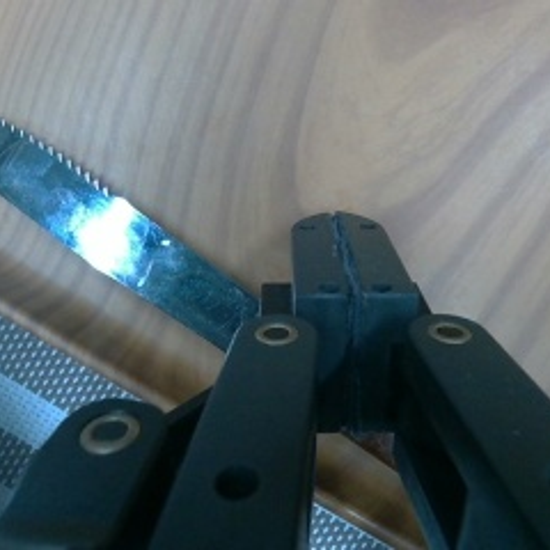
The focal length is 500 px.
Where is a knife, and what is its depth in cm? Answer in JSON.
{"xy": [97, 223], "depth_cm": 10.8}
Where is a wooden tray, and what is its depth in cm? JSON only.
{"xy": [548, 134], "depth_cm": 10.9}
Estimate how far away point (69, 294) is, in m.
0.109
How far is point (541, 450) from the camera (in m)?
0.052
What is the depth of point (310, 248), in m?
0.091
